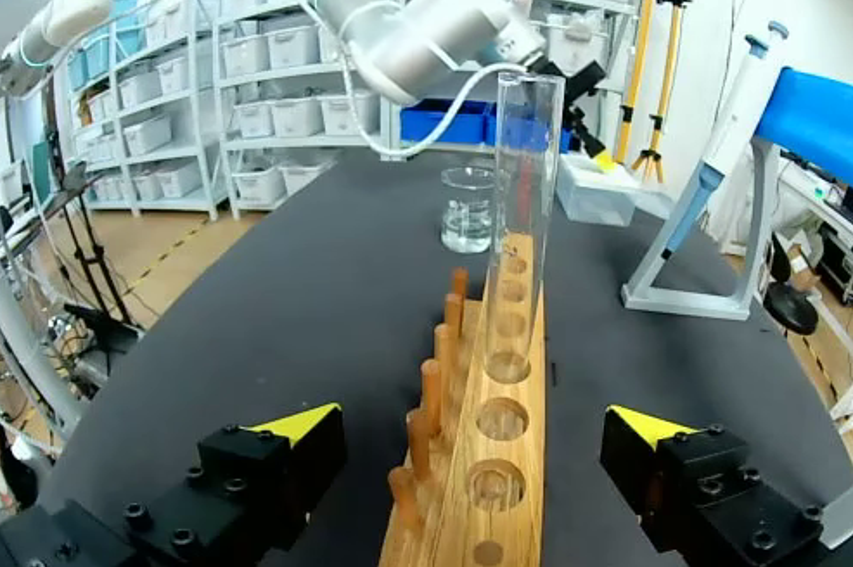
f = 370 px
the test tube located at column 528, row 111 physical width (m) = 0.018
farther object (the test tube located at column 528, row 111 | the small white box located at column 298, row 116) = small white box
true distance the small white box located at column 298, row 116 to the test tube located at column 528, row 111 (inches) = 81.5
